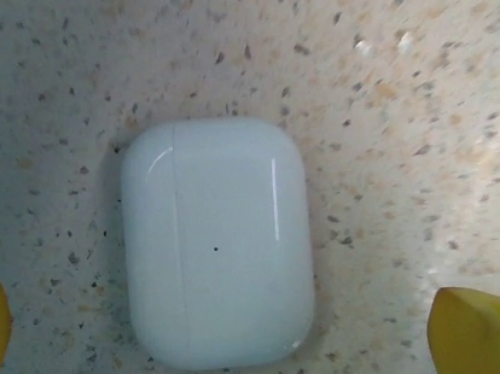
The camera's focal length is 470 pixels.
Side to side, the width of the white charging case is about 4.4 cm.
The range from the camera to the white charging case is 11.2 cm.
